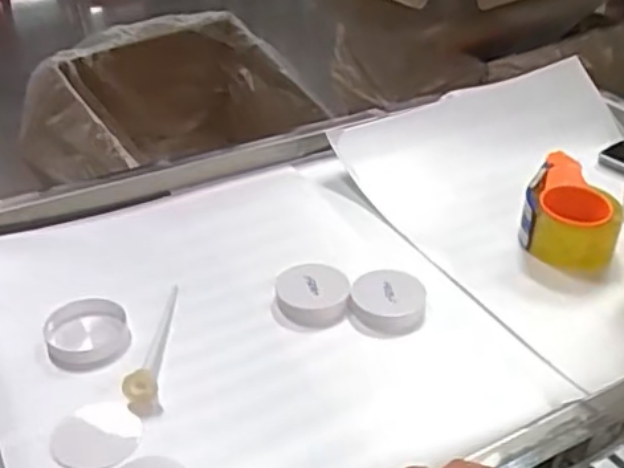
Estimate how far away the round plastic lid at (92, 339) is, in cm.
73.1
